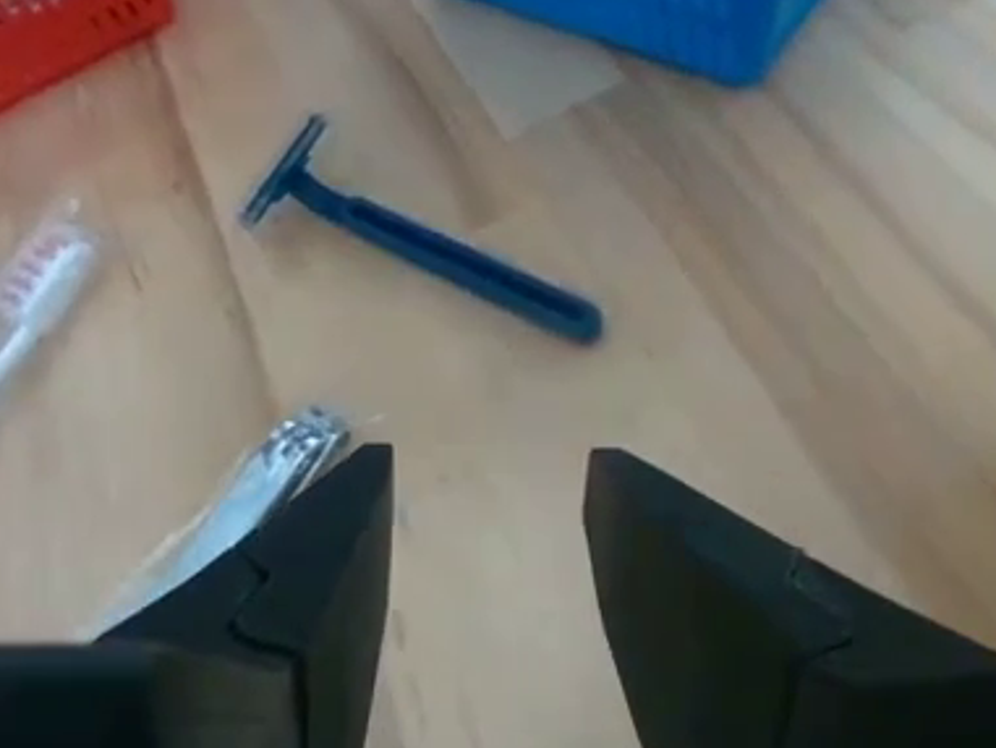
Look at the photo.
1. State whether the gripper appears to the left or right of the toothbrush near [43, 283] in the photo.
Right.
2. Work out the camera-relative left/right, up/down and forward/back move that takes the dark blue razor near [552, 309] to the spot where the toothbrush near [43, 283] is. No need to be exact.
6 inches to the left, 0 inches up and 2 inches forward.
